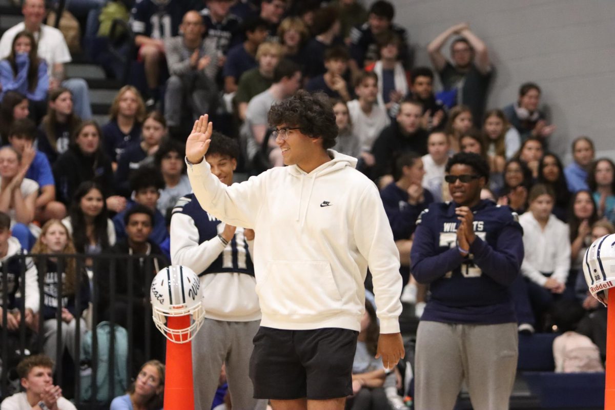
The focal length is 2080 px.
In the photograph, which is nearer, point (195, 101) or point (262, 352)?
point (262, 352)

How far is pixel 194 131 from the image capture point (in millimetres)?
8523

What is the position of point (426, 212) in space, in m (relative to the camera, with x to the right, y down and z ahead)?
(0.68, 0.04, 11.87)

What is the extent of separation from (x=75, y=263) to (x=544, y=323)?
15.0ft

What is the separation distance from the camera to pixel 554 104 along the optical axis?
2250 cm

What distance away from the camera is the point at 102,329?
14031 mm

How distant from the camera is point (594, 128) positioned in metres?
21.6

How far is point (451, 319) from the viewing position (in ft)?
36.9

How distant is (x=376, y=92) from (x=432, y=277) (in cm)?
1002

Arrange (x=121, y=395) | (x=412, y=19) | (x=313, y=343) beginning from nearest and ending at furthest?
(x=313, y=343) → (x=121, y=395) → (x=412, y=19)

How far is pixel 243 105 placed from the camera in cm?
2144

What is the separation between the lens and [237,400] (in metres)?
10.7

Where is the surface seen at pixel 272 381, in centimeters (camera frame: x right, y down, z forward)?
(-14, 71, 838)

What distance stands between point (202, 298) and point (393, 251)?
73.0 inches

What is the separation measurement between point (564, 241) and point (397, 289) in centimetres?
953

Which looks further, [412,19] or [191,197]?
[412,19]

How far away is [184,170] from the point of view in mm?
18578

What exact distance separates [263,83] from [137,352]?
321 inches

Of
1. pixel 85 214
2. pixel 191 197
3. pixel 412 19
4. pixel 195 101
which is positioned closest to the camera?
pixel 191 197

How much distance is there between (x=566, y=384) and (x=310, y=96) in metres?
7.67

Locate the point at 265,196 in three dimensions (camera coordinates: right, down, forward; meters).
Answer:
(-0.18, -0.04, 8.84)

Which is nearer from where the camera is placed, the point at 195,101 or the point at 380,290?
the point at 380,290

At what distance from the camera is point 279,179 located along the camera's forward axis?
883cm
